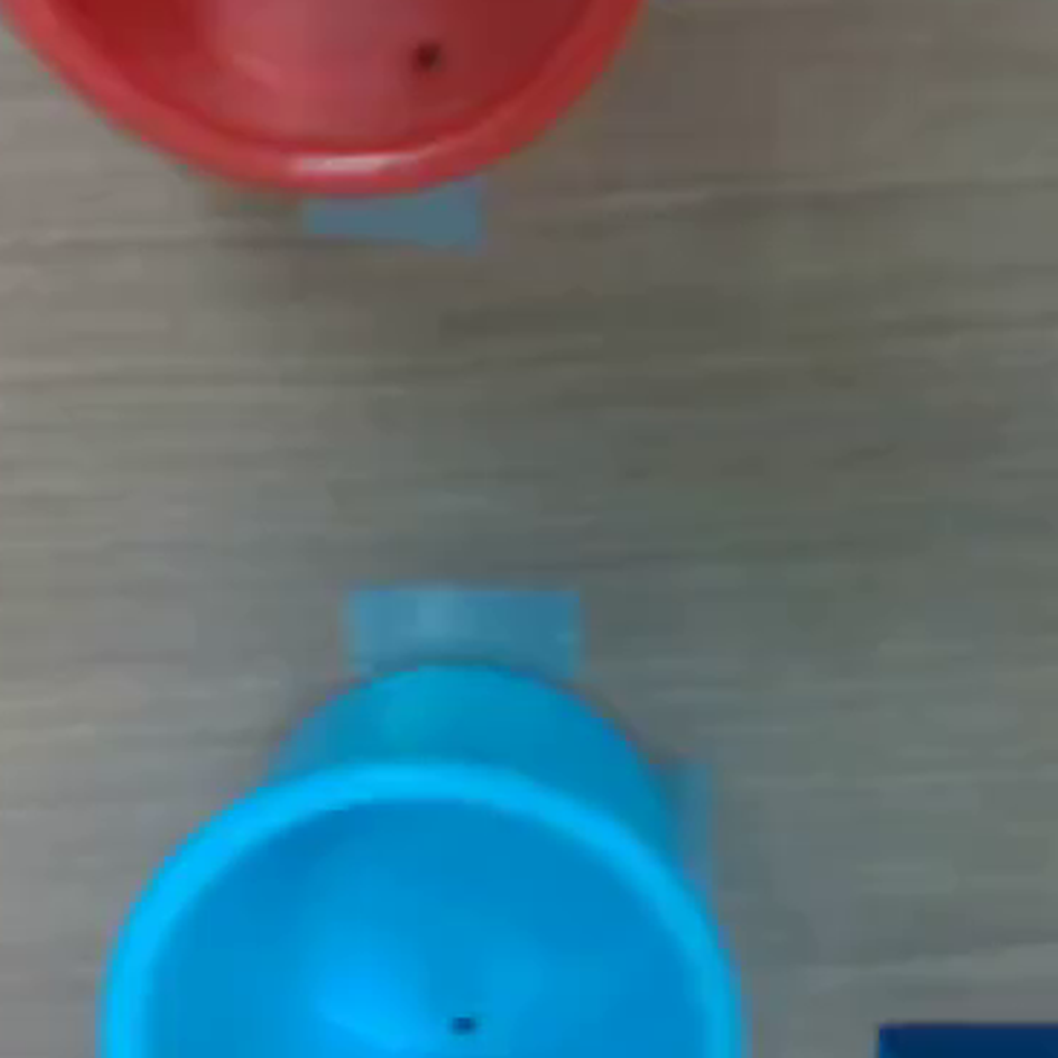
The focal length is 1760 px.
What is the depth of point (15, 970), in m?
0.355
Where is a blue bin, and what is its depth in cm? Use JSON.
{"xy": [422, 1036], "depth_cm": 35.6}
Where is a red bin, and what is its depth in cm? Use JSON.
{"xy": [353, 64], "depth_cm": 29.9}
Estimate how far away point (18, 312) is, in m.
0.317
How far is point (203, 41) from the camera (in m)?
0.293
